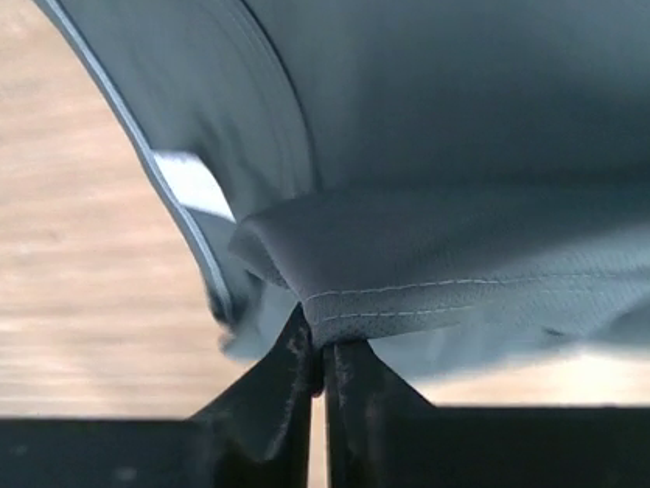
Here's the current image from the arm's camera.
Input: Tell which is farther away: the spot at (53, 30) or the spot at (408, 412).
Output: spot at (53, 30)
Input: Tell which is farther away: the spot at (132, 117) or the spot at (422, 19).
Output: spot at (132, 117)
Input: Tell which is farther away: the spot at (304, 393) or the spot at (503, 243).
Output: spot at (503, 243)
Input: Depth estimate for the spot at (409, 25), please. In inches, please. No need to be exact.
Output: 7
